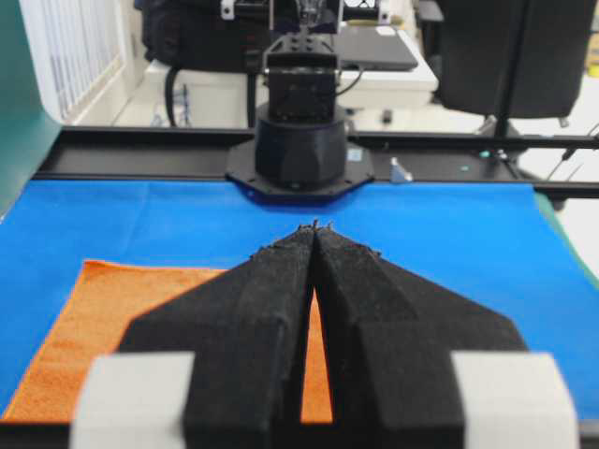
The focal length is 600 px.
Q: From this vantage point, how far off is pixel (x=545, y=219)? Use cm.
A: 75.7 cm.
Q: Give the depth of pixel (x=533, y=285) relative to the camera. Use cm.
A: Maybe 63.2 cm.
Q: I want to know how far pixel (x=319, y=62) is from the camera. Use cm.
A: It's roughly 76.5 cm from the lens.
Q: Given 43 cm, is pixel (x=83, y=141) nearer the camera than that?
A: No.
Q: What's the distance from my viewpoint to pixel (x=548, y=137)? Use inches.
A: 37.8 in, roughly.
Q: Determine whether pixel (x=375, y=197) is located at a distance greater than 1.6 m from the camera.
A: No.
